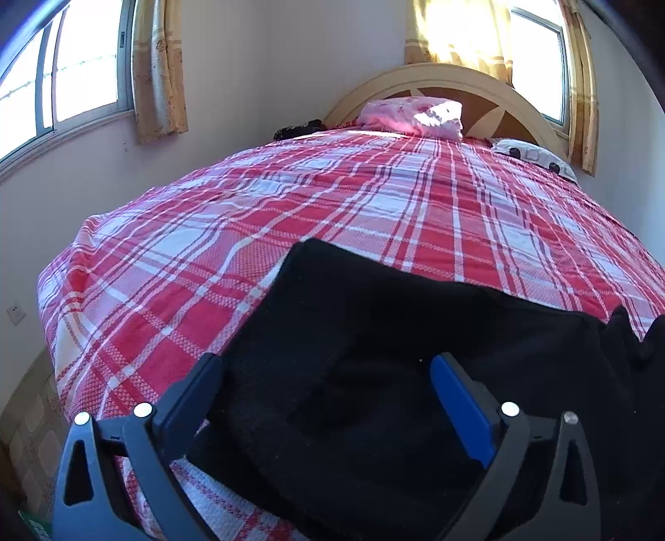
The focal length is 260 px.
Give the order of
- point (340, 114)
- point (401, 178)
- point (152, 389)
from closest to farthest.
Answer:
point (152, 389)
point (401, 178)
point (340, 114)

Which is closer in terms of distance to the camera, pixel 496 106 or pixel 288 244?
pixel 288 244

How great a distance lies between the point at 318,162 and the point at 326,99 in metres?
1.58

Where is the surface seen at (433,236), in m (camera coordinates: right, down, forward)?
(0.103, -0.045, 0.222)

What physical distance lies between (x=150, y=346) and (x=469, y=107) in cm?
194.2

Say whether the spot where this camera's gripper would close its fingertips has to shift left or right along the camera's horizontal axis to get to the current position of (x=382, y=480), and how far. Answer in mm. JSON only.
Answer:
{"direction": "right", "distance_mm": 22}

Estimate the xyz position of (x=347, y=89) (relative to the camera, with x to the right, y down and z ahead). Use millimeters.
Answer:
(168, -1409, 1451)

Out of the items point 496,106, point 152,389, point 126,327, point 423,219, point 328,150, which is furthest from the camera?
point 496,106

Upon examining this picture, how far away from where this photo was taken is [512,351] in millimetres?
111

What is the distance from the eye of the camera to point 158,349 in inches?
4.96

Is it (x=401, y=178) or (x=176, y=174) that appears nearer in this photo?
(x=401, y=178)

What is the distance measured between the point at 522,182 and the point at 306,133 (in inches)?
52.94

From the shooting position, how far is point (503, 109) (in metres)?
1.08

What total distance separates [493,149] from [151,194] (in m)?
1.51

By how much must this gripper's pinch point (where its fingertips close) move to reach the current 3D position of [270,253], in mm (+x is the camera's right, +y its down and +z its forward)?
(-41, -58, 61)

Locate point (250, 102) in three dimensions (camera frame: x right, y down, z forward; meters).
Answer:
(-0.547, -1.348, 1.482)

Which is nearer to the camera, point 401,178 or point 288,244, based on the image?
point 288,244

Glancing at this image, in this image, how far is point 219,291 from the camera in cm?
16.2

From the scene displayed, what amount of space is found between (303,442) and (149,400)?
3.36 inches

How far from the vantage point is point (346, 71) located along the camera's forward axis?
1.37 metres

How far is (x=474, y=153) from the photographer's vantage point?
2.612 feet

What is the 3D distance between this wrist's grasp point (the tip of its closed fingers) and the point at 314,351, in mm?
12

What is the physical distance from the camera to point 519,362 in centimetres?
10.5

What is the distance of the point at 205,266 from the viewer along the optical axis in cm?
18.5

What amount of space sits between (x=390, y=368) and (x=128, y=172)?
1.42 metres

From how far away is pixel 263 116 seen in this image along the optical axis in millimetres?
1651

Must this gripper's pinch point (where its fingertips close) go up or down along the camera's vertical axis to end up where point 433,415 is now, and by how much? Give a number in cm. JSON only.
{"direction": "down", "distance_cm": 2.3}
